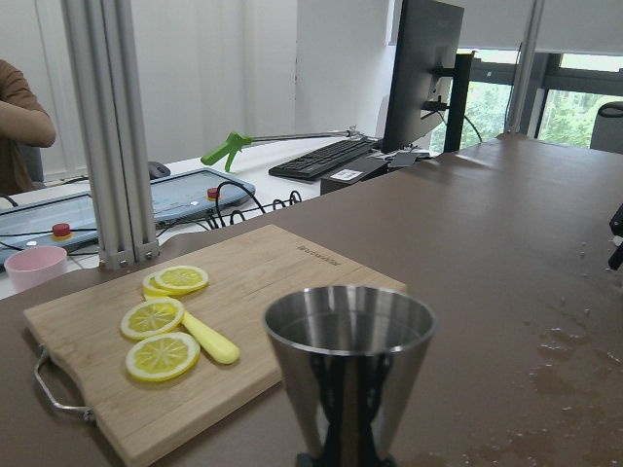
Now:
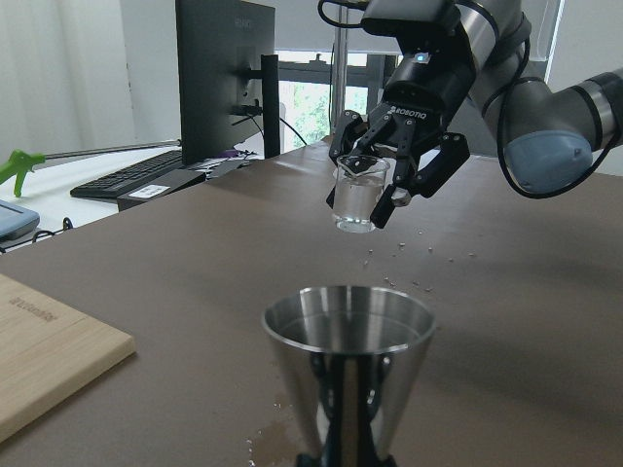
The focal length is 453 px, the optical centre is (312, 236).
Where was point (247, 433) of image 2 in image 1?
[525, 370]
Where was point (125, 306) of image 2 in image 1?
[380, 264]
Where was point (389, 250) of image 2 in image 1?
[604, 245]
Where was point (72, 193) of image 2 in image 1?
[270, 172]
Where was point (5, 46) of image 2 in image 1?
[193, 41]
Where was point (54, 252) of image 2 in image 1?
[302, 216]
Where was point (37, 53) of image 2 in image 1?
[219, 47]
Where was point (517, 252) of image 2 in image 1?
out of view
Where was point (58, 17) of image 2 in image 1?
[240, 16]
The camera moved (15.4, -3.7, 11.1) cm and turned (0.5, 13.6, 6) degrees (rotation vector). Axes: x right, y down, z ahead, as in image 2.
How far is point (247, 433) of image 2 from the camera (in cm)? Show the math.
Match in image 1: (525, 370)
Lens distortion: small
With the camera's turn undone = (525, 370) rotated by (-0.5, -13.6, -6) degrees = (417, 348)
Shift in x = 417 - 247 = 170 px
Pixels from centre = 417 - 312 = 105 px
Depth = (focal length * move right - pixels from centre * move ahead) / shift = (453 * 15.4 - 105 * 11.1) / 170 = (6976.2 - 1165.5) / 170 = 5810.7 / 170 = 34.2 cm
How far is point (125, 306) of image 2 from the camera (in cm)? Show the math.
Match in image 1: (380, 264)
Lens distortion: small
With the camera's turn undone = (380, 264) rotated by (-0.5, -13.6, -6) degrees = (275, 266)
Shift in x = 275 - 125 = 150 px
Pixels from centre = 275 - 312 = -37 px
Depth = (focal length * move right - pixels from centre * move ahead) / shift = (453 * 15.4 - (-37) * 11.1) / 150 = (6976.2 - (-410.7)) / 150 = 7386.9 / 150 = 49.2 cm
